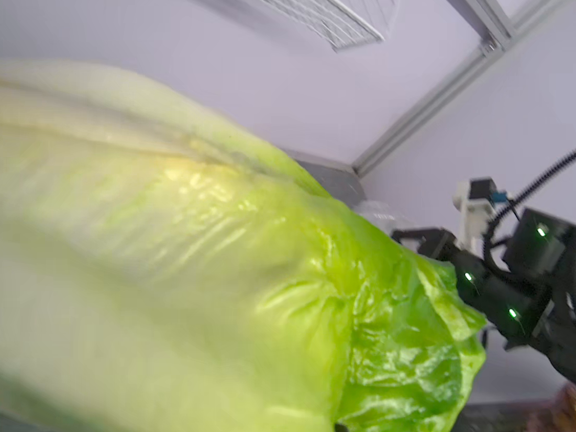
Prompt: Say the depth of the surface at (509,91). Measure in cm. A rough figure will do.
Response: 70cm

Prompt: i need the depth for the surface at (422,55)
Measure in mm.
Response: 688mm

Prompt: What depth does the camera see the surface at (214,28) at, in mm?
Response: 512mm

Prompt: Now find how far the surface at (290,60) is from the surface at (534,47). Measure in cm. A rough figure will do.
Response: 48cm

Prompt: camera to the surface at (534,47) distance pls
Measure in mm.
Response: 675mm

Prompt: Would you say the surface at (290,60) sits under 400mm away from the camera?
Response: No

